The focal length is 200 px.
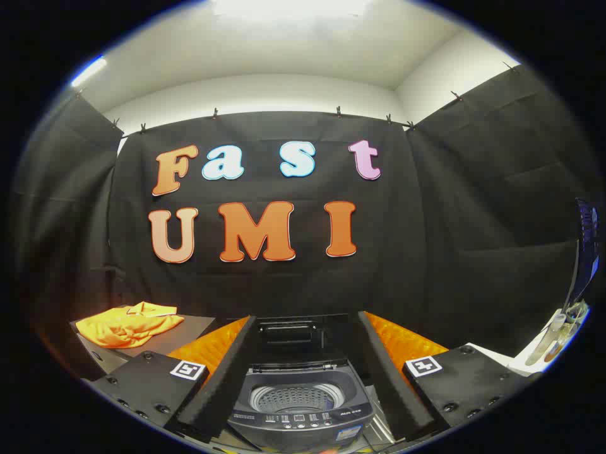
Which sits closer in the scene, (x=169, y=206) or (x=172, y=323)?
(x=172, y=323)

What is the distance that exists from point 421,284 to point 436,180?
755mm

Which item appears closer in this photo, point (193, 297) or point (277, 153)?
point (193, 297)

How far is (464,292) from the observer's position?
79.9 cm

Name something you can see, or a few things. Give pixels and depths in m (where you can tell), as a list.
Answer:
- washing machine lid [291,333]: 0.539 m
- dark table [189,328]: 0.452 m
- crumpled orange garment [127,325]
- small top-loading washing machine [300,410]

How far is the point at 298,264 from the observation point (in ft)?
3.237

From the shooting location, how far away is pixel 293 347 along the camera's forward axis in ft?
1.768

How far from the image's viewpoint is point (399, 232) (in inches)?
42.86

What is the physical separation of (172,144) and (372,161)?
1251 millimetres

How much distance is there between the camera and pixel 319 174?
3.502ft

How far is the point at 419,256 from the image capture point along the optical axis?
3.573 feet

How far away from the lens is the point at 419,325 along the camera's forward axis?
1.031 m

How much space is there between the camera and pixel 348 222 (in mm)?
1051

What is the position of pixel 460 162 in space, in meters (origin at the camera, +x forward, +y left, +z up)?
(0.857, -0.914, 0.438)

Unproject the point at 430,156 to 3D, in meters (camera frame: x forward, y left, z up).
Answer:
(1.056, -0.829, 0.534)

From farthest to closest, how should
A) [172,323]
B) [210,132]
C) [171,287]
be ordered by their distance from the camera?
1. [210,132]
2. [171,287]
3. [172,323]

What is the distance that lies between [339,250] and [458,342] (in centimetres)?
102.1

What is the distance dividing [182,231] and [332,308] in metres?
0.910
